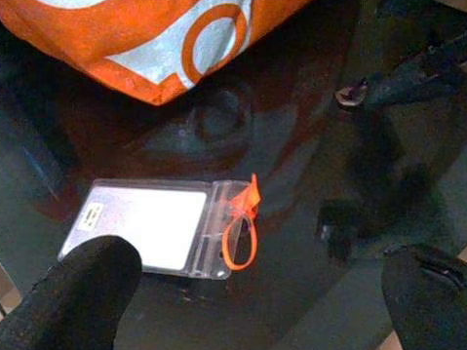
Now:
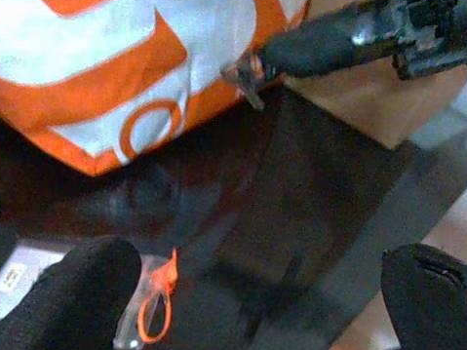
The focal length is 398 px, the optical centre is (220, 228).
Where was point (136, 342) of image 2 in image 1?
[222, 271]
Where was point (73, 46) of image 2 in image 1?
out of view
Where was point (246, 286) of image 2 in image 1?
[338, 206]
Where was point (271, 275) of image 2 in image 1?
[367, 192]
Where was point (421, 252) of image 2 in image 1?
on the gripper
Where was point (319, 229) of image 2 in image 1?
[421, 136]
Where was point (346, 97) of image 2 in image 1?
out of view
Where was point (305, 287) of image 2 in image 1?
[410, 201]
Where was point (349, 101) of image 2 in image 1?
out of view
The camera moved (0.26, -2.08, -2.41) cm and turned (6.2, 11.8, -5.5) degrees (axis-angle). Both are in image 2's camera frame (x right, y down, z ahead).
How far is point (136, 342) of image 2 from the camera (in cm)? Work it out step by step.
In image 1: (222, 271)
Lens distortion: small
With the camera's turn undone = (222, 271) rotated by (-6.2, -11.8, 5.5) degrees = (132, 313)
Disparity in y = 313 - 342 = -29 px
Pixels from centre = 313 - 228 = 85 px
Depth = (focal length × move down - pixels from centre × move ahead) / disparity = (398 × (-2.08) - 85 × (-2.41)) / (-29) = (-827.84 - (-204.85)) / (-29) = -622.99 / (-29) = 21.5 cm
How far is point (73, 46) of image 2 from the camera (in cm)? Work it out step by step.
In image 1: out of view, so can't triangulate
Estimated depth ≈ 22.9 cm
